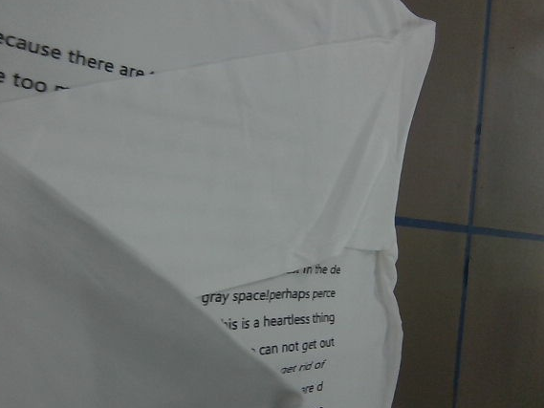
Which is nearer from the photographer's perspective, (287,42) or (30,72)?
(30,72)

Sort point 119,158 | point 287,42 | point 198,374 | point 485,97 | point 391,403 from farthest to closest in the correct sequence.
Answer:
point 485,97 → point 391,403 → point 287,42 → point 119,158 → point 198,374

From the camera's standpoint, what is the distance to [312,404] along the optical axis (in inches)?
15.87

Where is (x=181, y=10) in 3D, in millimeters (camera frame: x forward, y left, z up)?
(329, 67, 143)

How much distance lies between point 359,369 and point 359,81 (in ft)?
0.94

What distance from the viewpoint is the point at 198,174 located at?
0.34 meters

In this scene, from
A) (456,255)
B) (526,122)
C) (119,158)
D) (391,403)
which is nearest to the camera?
(119,158)

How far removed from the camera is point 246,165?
362 millimetres

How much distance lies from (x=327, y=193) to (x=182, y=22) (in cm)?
18.9

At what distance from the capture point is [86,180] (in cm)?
28.6

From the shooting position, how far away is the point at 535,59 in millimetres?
690

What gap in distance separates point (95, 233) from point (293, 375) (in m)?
0.22

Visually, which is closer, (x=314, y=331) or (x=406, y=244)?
(x=314, y=331)

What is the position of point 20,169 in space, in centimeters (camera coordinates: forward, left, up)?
(26.1, 14.9, 2.0)

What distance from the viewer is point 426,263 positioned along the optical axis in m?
0.52

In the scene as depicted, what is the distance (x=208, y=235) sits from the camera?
34.1 centimetres

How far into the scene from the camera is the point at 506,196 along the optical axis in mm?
634

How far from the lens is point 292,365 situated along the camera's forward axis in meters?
0.39

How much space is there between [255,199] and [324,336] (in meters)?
0.15

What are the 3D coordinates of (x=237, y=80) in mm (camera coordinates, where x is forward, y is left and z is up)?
(358, 28, 99)

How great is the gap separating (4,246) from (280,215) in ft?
0.68

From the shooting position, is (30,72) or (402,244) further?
(402,244)

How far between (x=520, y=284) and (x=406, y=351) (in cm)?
28.0
